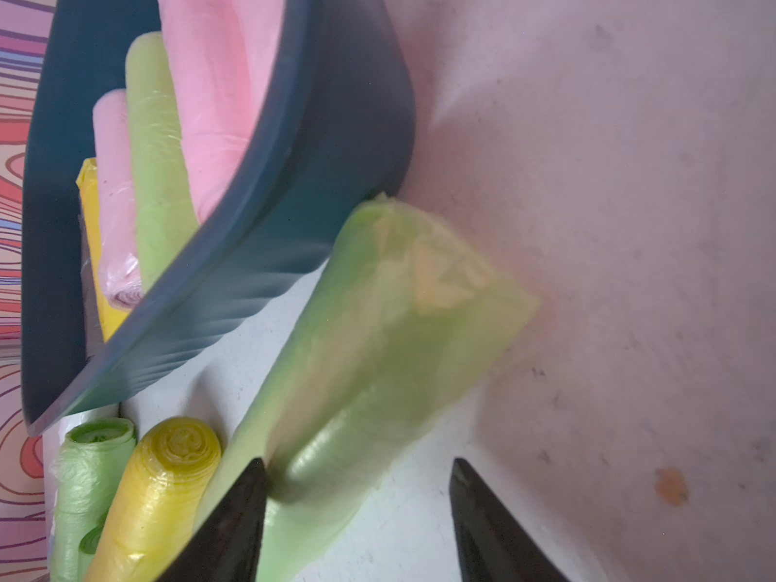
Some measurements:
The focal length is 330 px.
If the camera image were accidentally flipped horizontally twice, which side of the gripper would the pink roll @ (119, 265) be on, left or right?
left
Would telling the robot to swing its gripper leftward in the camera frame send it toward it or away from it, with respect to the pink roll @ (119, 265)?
toward it
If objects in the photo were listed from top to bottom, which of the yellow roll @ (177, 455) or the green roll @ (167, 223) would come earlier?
the green roll
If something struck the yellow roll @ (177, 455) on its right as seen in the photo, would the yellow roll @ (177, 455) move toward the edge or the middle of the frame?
the edge
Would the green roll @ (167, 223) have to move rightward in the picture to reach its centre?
yes
